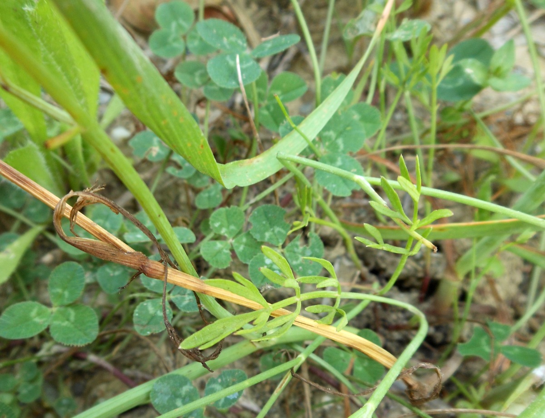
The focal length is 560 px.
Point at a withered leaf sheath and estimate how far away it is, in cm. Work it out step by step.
Pixel: (125, 257)
Opposite edges: (69, 193), (215, 357)
Apparent size = sqrt((215 - 69)^2 + (357 - 193)^2) = 220 px
Physical size ≈ 5.3 cm
Depth = focal length * physical size / apparent size = 560 * 5.3 / 220 = 13.5 cm
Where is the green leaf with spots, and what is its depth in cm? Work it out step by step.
Pixel: (350, 128)
Opposite edges: (324, 145), (378, 110)
Apparent size = sqrt((378 - 324)^2 + (145 - 110)^2) = 64 px
Physical size ≈ 2.1 cm
Depth = focal length * physical size / apparent size = 560 * 2.1 / 64 = 18.4 cm
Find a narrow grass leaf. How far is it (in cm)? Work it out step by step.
Pixel: (289, 140)
Opposite edges: (228, 187), (364, 62)
Apparent size = sqrt((364 - 228)^2 + (187 - 62)^2) = 185 px
Physical size ≈ 5.3 cm
Depth = focal length * physical size / apparent size = 560 * 5.3 / 185 = 16.0 cm
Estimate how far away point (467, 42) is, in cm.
23.3
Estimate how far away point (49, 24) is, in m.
0.160
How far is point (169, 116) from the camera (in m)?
0.125
